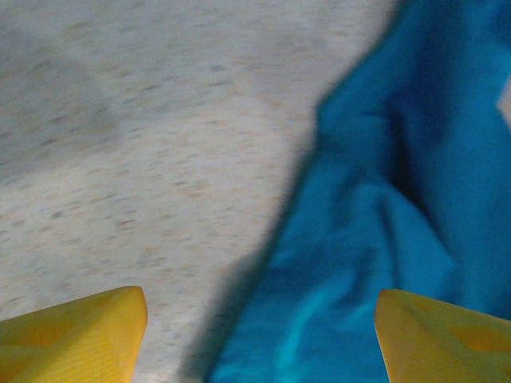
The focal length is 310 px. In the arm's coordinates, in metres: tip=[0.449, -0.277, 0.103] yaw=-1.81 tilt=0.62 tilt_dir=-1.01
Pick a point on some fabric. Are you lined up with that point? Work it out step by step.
Fabric: at (402, 207)
Where the gripper would land if lowered vertically: (190, 247)
Error right in the image ≈ 0.102 m
Error up in the image ≈ 0.023 m
Image right, in the arm's axes = (cos(yaw), sin(yaw)) = (cos(-1.81), sin(-1.81)) = (-0.237, -0.972)
Image up, in the arm's axes = (-sin(yaw), cos(yaw)) = (0.972, -0.237)
Move = error right × image right + error up × image up = 0.102 × (-0.237, -0.972) + 0.023 × (0.972, -0.237) = (-0.002, -0.105) m
New position = tip + move = (0.449, -0.277) + (-0.002, -0.105) = (0.447, -0.382) m
Distance to move = √((-0.002)² + (-0.105)²) = 0.105 m
Lined up (within 0.02 m)? 0.105 ≥ 0.02, so no
